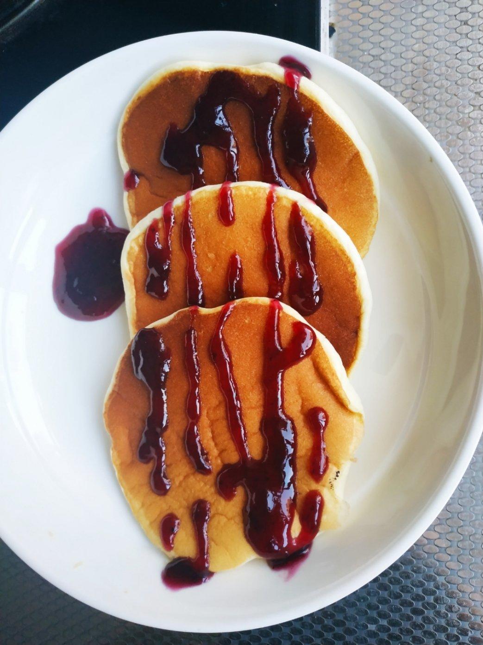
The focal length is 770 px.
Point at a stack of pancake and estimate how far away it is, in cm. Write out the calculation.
Location: (240, 311)
Edge pixels: (232, 566), (247, 67)
Size in pixels = √((247 - 232)² + (566 - 67)²) = 499 px
Actual size ≈ 20.8 cm
Depth = focal length · actual size / size in pixels = 770 · 20.8 / 499 = 32.1 cm
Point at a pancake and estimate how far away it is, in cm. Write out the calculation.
Location: (235, 445)
Edge pixels: (228, 567), (235, 302)
Size in pixels = √((235 - 228)² + (567 - 302)²) = 265 px
Actual size ≈ 11.0 cm
Depth = focal length · actual size / size in pixels = 770 · 11.0 / 265 = 32.0 cm
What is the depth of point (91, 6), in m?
0.369
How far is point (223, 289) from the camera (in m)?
0.323
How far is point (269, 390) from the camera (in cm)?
31.6
